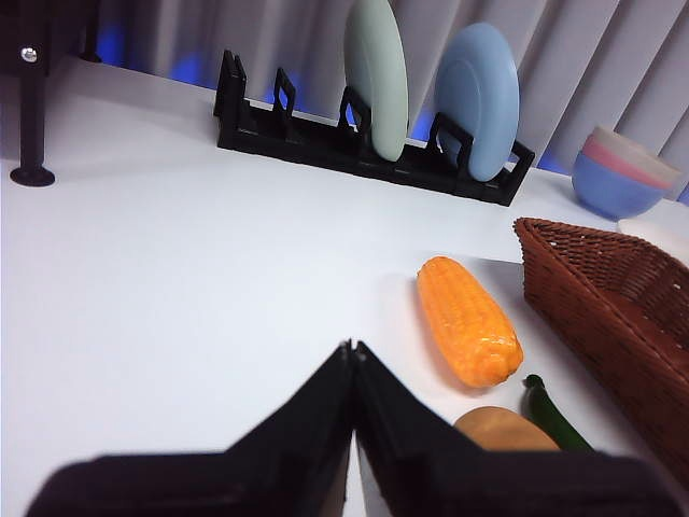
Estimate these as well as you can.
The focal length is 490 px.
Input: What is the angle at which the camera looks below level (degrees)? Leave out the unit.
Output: 29
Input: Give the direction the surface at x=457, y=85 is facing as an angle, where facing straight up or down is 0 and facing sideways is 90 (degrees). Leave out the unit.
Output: 69
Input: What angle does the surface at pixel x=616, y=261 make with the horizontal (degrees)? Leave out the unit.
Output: 68
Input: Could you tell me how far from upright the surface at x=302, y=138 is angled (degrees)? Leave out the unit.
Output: 89
